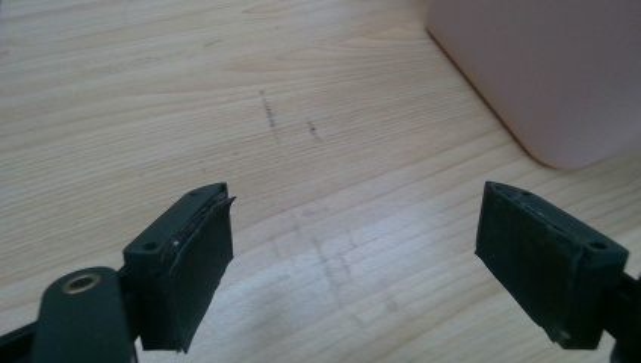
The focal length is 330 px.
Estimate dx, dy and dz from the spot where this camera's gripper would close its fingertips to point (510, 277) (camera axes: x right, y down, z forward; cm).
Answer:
(3.9, 1.7, -3.0)

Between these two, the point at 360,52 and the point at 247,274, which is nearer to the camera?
the point at 247,274

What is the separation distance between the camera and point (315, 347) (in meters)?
0.14

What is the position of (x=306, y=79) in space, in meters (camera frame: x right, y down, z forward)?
(-0.009, -0.065, 0.210)

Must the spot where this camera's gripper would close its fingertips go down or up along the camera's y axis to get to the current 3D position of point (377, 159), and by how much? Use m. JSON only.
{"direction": "up", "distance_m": 0.020}

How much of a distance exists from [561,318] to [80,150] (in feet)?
0.72

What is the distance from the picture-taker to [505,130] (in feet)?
0.63

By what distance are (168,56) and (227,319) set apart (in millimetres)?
173

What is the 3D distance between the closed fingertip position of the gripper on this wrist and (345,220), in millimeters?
52

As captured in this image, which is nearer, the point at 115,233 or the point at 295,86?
the point at 115,233

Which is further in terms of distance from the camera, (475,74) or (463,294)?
(475,74)

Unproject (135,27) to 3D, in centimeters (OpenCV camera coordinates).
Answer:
(-13.1, -10.9, 23.0)

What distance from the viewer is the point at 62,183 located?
171mm

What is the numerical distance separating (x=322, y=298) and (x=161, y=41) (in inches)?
7.90

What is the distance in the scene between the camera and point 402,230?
16.2 cm

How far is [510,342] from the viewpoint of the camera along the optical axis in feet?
0.45

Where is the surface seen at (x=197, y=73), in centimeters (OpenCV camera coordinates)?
(-7.9, -7.0, 21.0)

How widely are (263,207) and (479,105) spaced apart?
0.14m

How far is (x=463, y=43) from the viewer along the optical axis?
20.4 cm

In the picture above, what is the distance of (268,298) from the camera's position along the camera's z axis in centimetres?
14.6

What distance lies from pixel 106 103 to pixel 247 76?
0.282 feet

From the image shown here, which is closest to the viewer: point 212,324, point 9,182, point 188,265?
point 188,265

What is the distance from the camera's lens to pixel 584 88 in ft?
0.50

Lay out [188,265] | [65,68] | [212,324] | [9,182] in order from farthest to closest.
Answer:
[65,68] > [9,182] > [212,324] > [188,265]

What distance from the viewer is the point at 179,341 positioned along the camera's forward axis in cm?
6.9

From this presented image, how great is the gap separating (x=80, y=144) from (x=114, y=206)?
4.8 cm

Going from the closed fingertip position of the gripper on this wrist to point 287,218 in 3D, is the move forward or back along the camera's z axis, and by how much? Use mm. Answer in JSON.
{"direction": "forward", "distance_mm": 51}
